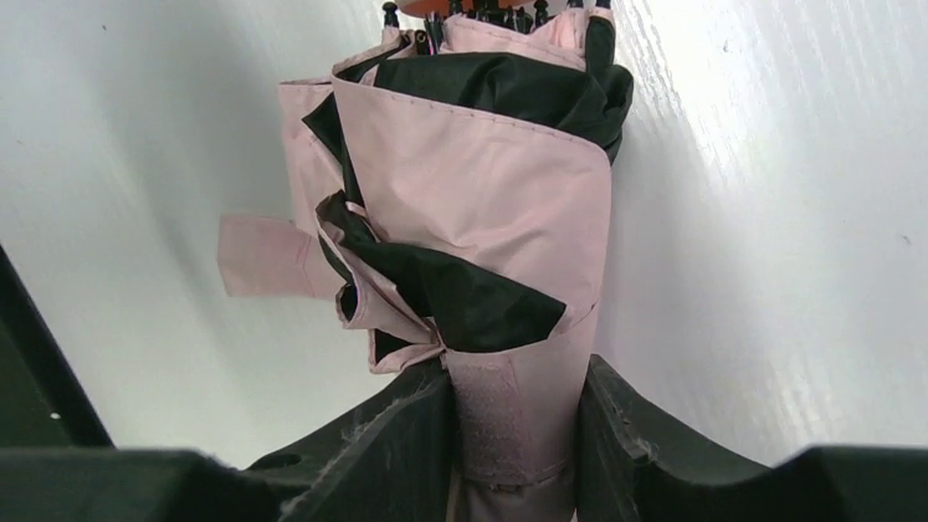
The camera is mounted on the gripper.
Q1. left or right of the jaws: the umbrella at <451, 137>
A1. My answer: left.

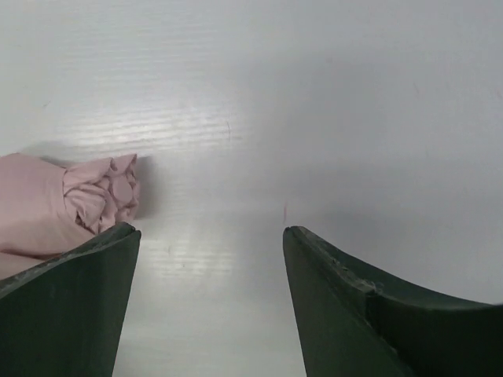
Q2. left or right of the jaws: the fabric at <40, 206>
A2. My answer: left.

